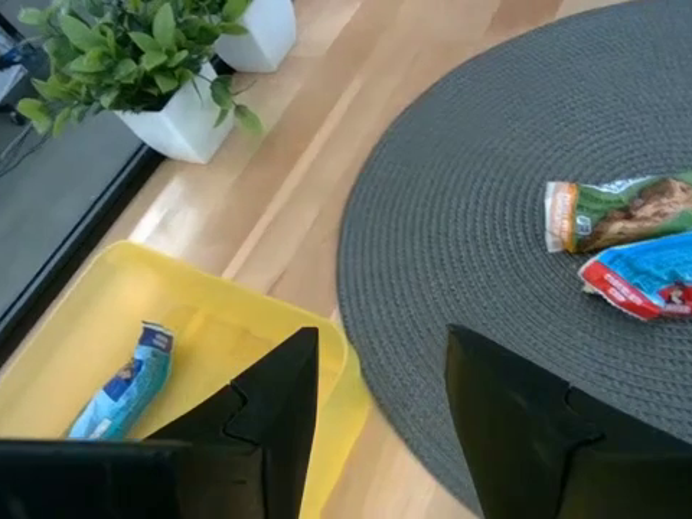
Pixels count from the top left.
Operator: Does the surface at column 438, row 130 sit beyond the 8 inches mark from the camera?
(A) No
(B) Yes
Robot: B
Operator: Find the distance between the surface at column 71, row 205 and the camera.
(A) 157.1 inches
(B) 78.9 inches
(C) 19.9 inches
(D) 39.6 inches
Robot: B
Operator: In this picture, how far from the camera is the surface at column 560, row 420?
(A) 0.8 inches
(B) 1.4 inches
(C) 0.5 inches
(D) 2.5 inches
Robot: D
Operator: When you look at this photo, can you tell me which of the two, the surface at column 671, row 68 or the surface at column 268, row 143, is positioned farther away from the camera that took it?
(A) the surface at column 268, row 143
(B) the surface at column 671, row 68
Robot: A
